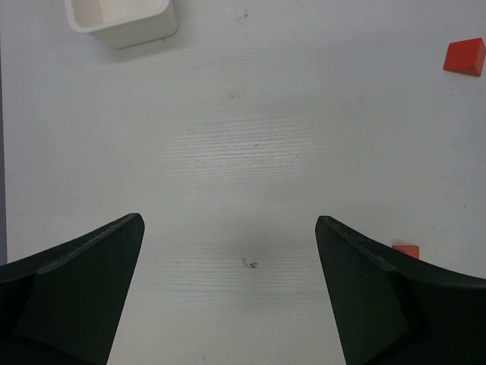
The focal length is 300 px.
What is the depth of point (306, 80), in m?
0.32
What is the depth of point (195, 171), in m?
0.33
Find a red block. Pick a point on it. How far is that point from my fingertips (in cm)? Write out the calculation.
Where the fingertips would meet: pixel (229, 221), depth: about 14.9 cm
Red block: pixel (465, 58), depth: about 30.0 cm
Forward = object depth - fingertip depth = 30.0 - 14.9 = 15.1 cm
Right of the fingertips: about 23.5 cm
Down from the fingertips: about -14.8 cm
Distance = sqrt(forward^2 + right^2 + down^2) = sqrt(15.1^2 + 23.5^2 + (-14.8)^2) = 31.6 cm
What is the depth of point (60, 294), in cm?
8.2
